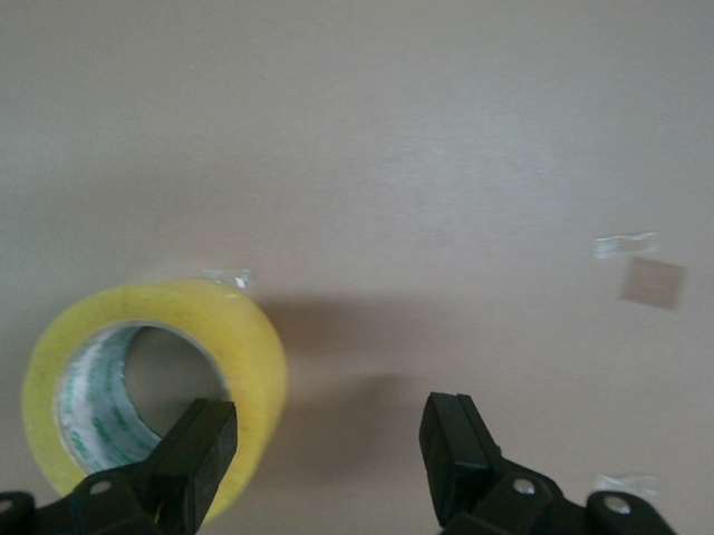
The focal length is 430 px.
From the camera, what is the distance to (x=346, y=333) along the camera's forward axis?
0.749 feet

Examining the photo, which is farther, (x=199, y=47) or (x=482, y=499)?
(x=199, y=47)

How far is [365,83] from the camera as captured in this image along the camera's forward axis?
221 millimetres

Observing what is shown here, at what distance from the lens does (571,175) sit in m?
0.221

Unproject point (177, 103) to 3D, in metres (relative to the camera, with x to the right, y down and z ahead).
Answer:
(-0.095, -0.087, 0.224)

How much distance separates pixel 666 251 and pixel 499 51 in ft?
0.441

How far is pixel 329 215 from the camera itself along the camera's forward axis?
225 mm

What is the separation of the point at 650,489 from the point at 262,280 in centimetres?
23.6

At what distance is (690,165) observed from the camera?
0.219 meters

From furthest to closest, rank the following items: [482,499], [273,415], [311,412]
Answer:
1. [311,412]
2. [273,415]
3. [482,499]

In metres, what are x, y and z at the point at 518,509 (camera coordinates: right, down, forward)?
(0.034, 0.051, 0.091)

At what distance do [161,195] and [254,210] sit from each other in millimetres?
51

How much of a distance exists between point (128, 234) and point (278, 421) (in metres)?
0.128

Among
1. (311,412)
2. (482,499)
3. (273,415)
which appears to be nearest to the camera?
(482,499)

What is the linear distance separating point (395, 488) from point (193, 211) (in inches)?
7.23

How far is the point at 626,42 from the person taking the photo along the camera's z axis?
0.216 meters

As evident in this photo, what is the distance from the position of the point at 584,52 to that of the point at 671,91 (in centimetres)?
4.8

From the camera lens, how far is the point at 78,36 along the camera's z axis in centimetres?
22.3

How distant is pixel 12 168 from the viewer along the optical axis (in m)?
0.228

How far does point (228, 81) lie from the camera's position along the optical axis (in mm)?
223

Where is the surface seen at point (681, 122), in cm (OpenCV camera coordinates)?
(16.4, -7.5, 21.8)

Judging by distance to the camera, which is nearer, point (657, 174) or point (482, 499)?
point (482, 499)
